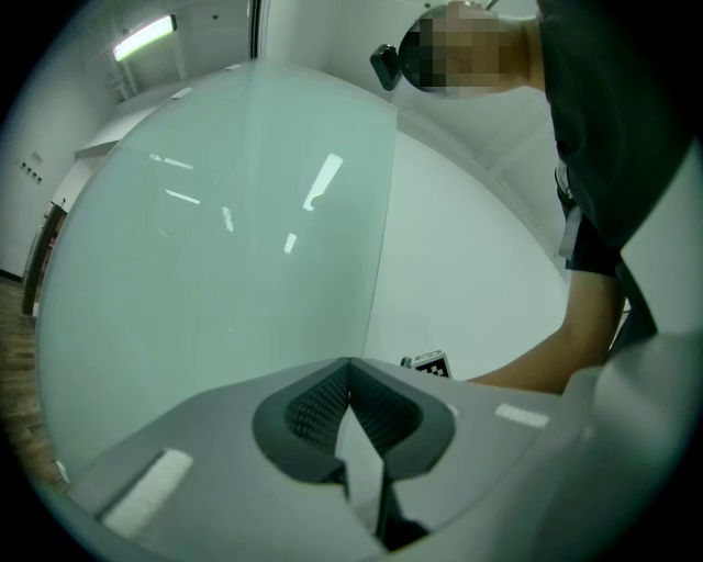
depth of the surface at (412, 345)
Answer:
48.3 centimeters
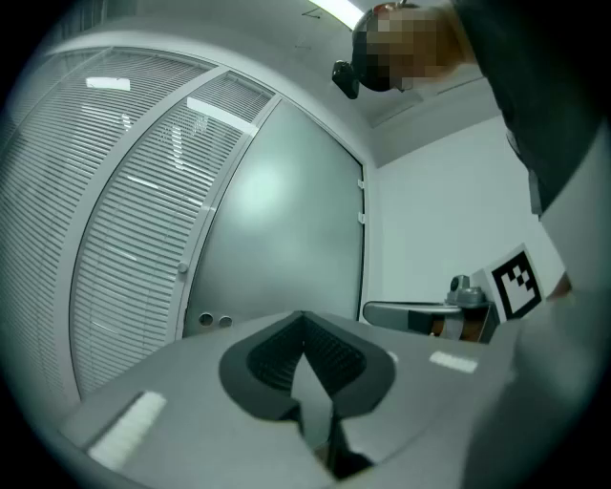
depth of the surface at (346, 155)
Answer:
97.2 centimeters
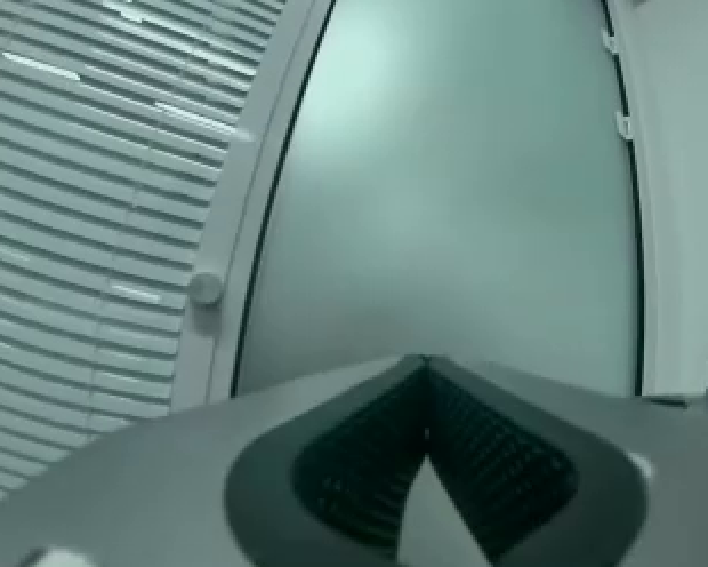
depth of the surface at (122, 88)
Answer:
30.4 centimeters
